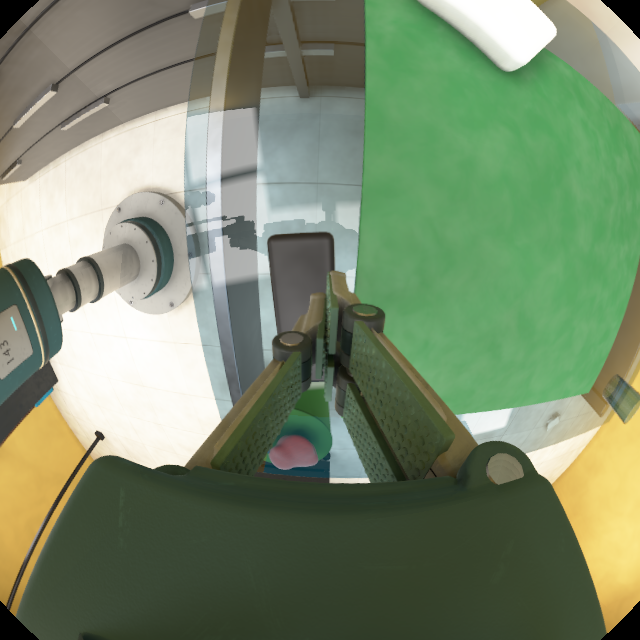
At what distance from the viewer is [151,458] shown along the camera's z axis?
169.5 centimetres

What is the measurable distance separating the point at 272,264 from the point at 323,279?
0.047 metres

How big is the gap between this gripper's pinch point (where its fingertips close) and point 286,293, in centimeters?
7.1

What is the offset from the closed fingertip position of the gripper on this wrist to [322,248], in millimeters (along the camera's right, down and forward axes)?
(-2, -62, 37)

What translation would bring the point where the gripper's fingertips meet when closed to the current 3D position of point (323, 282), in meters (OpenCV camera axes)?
(-0.001, -0.034, 0.051)

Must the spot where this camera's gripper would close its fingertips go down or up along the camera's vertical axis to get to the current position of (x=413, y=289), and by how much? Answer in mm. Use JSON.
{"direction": "up", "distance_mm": 30}

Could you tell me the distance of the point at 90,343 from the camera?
46.61 inches

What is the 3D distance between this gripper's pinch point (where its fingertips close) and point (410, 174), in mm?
148

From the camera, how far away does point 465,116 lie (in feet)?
0.517

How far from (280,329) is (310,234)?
0.096 m

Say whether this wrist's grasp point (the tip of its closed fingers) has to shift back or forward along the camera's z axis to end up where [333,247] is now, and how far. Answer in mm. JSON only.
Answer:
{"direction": "forward", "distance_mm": 40}

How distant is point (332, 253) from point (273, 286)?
61mm

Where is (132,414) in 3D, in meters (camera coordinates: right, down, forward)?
(-1.370, 0.691, 1.436)

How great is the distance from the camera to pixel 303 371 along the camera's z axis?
0.403ft

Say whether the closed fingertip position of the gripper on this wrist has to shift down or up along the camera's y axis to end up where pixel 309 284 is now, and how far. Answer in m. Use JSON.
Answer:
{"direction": "up", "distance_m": 0.033}

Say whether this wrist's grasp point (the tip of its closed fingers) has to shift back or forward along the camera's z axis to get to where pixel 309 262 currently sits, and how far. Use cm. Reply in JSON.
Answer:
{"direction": "forward", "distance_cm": 4.3}

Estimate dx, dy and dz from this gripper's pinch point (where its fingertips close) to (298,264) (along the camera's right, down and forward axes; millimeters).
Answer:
(-23, -49, 44)

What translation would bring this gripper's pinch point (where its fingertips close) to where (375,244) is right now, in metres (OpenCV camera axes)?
(0.045, -0.068, 0.043)

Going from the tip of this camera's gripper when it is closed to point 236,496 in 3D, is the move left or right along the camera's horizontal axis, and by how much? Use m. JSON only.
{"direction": "left", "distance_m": 0.019}

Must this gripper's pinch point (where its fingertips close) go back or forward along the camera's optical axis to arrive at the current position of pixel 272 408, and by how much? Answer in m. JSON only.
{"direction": "back", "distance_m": 0.086}
